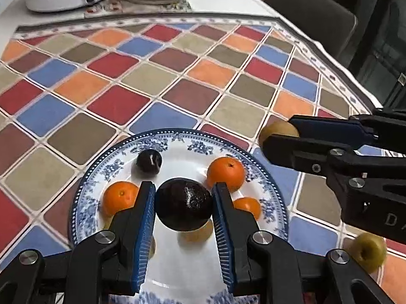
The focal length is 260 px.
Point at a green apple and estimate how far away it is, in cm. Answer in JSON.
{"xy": [367, 252], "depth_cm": 19.2}
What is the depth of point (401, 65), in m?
1.00
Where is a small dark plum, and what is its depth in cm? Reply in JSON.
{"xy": [149, 162], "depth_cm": 26.7}
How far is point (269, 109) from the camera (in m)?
0.39
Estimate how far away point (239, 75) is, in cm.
44.4
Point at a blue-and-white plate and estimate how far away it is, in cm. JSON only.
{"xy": [98, 179], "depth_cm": 25.9}
